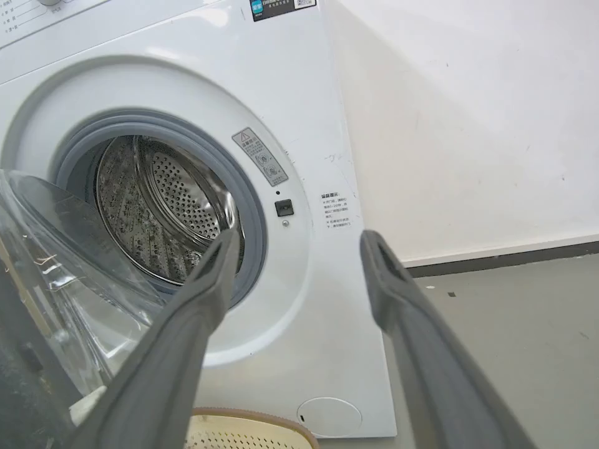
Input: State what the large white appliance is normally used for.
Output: It is normally used for washing clothes and other laundry.
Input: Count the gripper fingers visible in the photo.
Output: There are two gripper fingers visible.
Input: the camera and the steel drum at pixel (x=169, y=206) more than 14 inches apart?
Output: yes
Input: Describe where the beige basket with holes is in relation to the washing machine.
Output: The beige basket is on the floor in front of the washing machine, below its open door.
